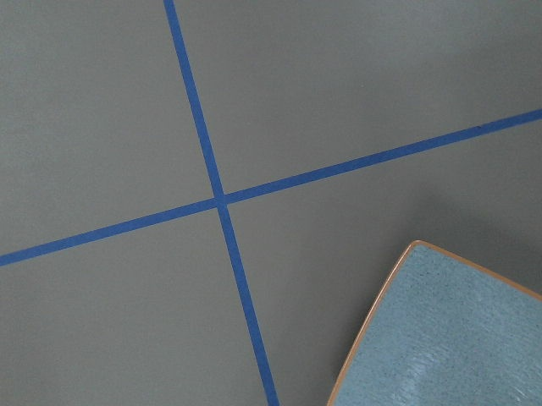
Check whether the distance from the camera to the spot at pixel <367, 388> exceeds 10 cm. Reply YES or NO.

YES

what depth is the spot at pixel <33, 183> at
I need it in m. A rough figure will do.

0.39 m

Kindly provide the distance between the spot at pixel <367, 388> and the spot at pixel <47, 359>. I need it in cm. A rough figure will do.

30 cm

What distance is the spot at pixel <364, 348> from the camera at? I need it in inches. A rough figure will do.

13 in

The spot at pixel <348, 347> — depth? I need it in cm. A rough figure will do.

37 cm

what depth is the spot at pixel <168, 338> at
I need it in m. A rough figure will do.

0.37 m

